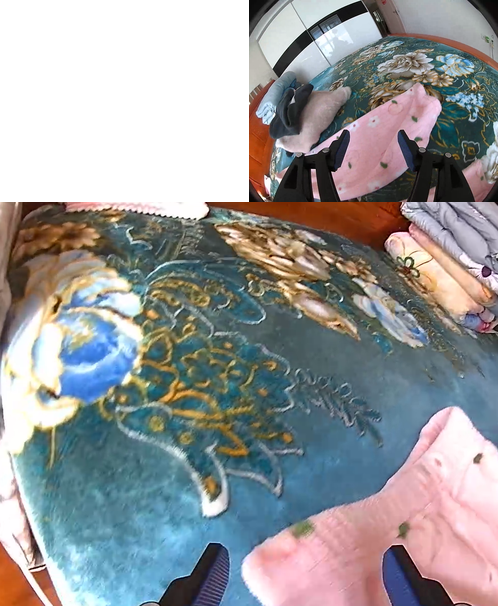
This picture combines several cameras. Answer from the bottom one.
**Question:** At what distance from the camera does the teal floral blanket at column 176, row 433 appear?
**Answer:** Approximately 18.1 cm.

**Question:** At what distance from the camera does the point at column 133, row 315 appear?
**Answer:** Approximately 23.7 cm.

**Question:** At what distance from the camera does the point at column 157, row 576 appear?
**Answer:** Approximately 12.7 cm.

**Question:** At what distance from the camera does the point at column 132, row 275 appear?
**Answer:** Approximately 27.3 cm.

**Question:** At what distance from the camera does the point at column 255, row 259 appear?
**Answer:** Approximately 42.1 cm.

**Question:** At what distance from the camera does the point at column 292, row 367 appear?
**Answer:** Approximately 27.5 cm.

